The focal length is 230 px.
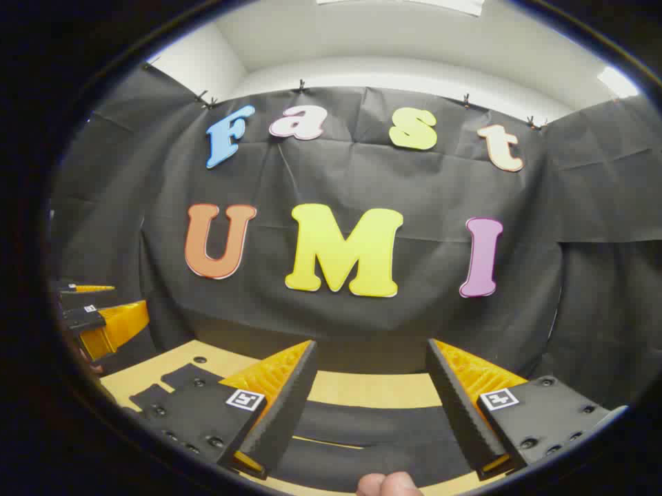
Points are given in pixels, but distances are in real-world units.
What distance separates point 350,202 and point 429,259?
1.083 ft

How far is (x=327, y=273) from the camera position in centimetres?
69.6

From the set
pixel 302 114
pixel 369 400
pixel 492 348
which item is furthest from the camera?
pixel 302 114

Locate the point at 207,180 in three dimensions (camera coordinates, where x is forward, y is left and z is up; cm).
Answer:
(73.4, 49.1, 29.4)

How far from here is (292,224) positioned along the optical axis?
0.734 m

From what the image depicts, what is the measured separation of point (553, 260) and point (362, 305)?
82.7cm

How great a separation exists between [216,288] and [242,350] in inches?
11.01

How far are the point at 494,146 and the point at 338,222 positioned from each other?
2.421ft

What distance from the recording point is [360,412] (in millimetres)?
443

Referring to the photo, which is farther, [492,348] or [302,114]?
[302,114]

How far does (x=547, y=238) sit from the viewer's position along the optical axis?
57.9 centimetres

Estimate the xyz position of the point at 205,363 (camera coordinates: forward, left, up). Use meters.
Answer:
(0.633, 0.500, -0.473)

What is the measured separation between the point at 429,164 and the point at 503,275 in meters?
0.533

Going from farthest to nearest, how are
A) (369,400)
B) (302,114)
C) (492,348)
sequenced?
(302,114) > (492,348) > (369,400)

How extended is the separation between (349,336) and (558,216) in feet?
3.425

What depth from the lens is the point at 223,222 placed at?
74.2 centimetres

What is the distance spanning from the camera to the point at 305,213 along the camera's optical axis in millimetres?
721

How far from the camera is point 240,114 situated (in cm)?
77.6

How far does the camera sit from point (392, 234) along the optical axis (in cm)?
67.5

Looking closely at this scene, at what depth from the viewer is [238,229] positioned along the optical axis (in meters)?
0.751

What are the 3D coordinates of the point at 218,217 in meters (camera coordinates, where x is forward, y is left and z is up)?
(0.736, 0.419, 0.126)

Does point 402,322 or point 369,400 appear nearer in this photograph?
point 369,400
